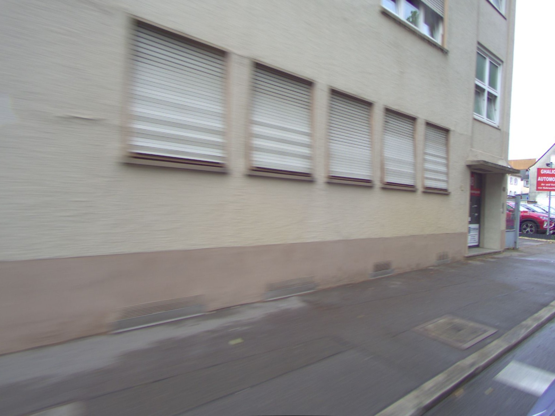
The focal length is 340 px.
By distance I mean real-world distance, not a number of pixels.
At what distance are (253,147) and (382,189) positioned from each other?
2.87 m

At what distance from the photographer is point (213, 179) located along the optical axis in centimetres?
421

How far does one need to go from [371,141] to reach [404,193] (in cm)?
140

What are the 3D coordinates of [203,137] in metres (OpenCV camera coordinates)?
(-0.87, -0.80, 4.08)

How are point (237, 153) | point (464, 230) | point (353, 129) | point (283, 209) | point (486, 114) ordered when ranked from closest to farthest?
point (237, 153) → point (283, 209) → point (353, 129) → point (464, 230) → point (486, 114)

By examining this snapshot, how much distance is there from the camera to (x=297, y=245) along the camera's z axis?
5039 millimetres

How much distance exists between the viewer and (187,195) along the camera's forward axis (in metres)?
4.03

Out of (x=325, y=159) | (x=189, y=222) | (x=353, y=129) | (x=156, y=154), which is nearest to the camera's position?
(x=156, y=154)

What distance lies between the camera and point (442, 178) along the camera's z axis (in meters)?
7.58

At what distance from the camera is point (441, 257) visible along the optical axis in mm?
7712

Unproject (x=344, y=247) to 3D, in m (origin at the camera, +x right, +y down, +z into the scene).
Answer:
(1.12, 0.63, 5.67)

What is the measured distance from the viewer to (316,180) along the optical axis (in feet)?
17.2

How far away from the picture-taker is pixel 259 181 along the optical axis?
181 inches

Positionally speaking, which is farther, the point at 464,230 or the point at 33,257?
the point at 464,230

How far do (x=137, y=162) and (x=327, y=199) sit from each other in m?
2.87

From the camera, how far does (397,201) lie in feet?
21.5

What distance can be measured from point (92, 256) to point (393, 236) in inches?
199

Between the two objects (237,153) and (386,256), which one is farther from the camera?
(386,256)

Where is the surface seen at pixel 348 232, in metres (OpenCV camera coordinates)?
(1.19, 0.39, 5.70)

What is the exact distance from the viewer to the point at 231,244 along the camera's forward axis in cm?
440

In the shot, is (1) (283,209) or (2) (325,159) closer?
(1) (283,209)

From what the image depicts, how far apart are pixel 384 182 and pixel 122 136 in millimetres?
4415

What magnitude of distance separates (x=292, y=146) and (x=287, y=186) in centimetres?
57
